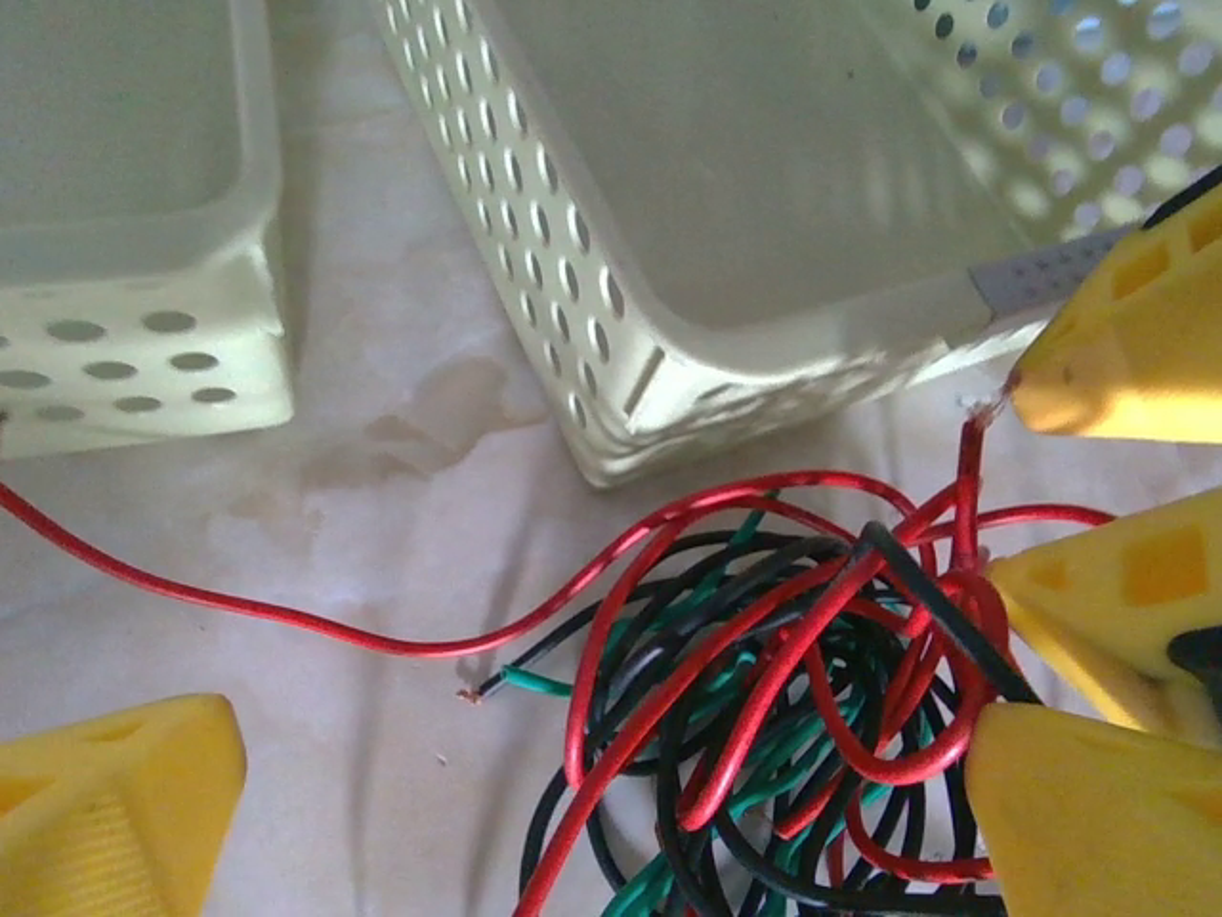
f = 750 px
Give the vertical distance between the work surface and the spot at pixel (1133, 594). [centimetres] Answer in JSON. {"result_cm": 10}
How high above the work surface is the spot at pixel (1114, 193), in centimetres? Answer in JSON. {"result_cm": 4}
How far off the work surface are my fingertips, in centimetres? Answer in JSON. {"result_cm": 8}
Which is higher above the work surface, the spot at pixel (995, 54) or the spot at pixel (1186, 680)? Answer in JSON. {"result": "spot at pixel (1186, 680)"}
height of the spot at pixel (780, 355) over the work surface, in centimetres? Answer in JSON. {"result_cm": 8}
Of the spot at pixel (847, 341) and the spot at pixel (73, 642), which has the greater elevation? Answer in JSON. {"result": "spot at pixel (847, 341)"}
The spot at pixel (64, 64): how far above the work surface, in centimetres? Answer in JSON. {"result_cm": 0}
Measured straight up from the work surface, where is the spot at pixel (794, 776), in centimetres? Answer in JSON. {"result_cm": 2}
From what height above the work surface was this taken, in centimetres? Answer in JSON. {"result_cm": 18}
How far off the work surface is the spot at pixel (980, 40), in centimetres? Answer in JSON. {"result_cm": 3}
